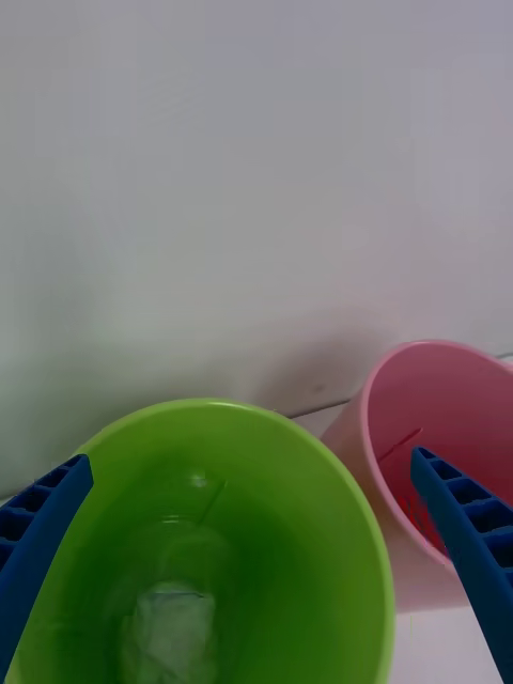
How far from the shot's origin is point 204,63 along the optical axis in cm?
16.2

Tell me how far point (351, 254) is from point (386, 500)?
0.162m

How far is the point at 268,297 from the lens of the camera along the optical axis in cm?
29.8

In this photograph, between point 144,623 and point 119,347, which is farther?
point 144,623

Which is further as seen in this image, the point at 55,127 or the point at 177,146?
the point at 177,146

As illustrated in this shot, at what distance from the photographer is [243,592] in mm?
320

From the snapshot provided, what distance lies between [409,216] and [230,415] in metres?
0.180

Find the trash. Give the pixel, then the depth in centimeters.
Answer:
[170,633], 30.5 centimeters

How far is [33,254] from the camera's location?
19.9 centimetres

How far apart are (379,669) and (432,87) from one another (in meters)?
0.270

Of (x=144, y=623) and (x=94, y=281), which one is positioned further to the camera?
(x=144, y=623)

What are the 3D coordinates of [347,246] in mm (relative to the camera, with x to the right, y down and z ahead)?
(63, -67, 286)

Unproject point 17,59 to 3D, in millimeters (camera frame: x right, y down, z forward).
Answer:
(-79, -96, 140)

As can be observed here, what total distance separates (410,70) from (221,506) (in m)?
0.300

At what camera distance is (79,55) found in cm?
14.5

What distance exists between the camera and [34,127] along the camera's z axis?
157 mm

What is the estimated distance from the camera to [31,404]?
28.5 cm

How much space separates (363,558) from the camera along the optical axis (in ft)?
0.706
